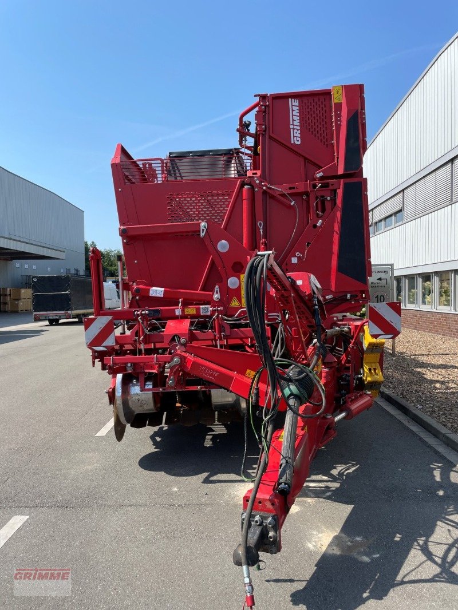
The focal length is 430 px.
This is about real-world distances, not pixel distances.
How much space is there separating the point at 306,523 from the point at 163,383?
2.00 m

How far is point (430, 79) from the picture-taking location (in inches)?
550

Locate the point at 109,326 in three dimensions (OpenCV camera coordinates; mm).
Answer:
(-1325, 238, 4777)

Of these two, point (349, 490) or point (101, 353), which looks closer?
point (349, 490)

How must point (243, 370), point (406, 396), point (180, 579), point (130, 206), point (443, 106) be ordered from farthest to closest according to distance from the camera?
point (443, 106)
point (406, 396)
point (130, 206)
point (243, 370)
point (180, 579)

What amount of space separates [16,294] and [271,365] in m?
38.7

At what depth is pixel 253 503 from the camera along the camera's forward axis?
262cm

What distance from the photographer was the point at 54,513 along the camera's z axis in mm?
3809

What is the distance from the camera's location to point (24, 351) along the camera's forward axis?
1480 cm

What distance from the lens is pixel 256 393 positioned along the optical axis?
155 inches

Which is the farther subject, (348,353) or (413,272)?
(413,272)

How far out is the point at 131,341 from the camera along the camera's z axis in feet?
16.0

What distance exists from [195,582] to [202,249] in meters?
3.41

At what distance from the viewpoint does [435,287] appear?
45.8 ft

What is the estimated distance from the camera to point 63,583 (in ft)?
9.47

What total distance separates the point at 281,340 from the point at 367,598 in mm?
2155

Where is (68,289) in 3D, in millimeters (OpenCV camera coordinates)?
(-9315, -883, 25047)

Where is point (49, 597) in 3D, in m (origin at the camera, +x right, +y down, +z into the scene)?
(-1.16, 1.89, 2.78)

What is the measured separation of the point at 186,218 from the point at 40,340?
14.9 m

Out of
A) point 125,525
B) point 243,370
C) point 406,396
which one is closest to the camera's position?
point 125,525

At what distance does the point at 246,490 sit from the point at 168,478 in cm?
87

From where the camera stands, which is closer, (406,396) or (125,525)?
(125,525)

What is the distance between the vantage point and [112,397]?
189 inches
